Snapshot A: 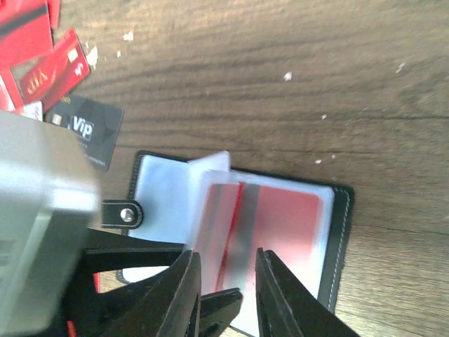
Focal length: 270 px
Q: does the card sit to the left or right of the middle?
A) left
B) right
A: A)
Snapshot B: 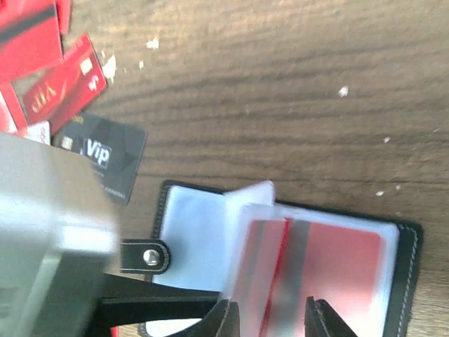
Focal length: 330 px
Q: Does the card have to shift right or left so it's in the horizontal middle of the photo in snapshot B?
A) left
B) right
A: B)
